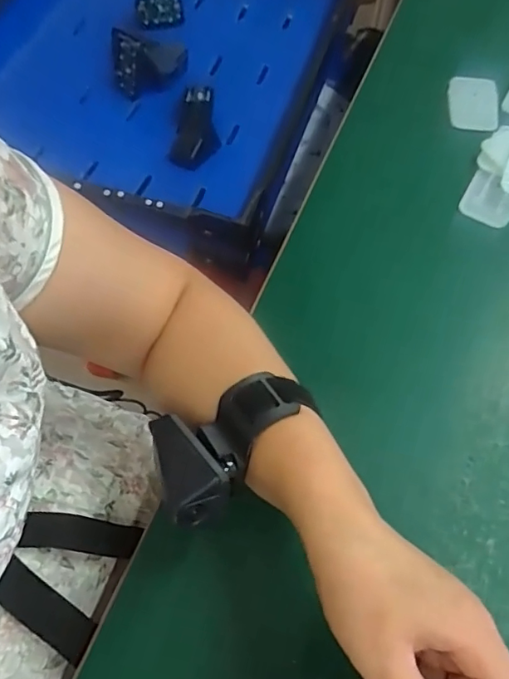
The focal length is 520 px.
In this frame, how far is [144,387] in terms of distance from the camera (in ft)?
1.064

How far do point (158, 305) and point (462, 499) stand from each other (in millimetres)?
225

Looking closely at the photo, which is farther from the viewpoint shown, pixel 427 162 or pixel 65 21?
pixel 65 21

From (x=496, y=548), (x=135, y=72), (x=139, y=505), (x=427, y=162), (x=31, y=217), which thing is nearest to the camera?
(x=31, y=217)

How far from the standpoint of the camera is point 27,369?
252mm

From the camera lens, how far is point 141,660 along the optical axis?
28.0cm

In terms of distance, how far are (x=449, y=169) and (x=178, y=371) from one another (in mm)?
309

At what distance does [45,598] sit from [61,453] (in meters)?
0.110

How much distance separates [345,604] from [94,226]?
8.89 inches

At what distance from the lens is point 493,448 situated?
0.328 m

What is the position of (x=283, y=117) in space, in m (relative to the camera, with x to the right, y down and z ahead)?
(0.044, -0.295, 0.759)

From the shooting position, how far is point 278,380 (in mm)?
282

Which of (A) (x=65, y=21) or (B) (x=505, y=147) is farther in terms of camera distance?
(A) (x=65, y=21)

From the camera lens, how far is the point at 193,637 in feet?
0.939

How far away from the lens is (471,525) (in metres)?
0.304

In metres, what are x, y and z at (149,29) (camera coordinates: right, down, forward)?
(-0.145, -0.435, 0.837)

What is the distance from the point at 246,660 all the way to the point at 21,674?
0.455ft

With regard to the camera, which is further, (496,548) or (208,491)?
(496,548)

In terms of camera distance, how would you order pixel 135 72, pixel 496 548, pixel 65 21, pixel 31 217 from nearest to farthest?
pixel 31 217 → pixel 496 548 → pixel 135 72 → pixel 65 21

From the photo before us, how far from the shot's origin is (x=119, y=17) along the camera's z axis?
2.801 ft

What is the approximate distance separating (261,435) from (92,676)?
168mm

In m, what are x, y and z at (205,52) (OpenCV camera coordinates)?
(-0.066, -0.413, 0.846)

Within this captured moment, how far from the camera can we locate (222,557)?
0.299 meters
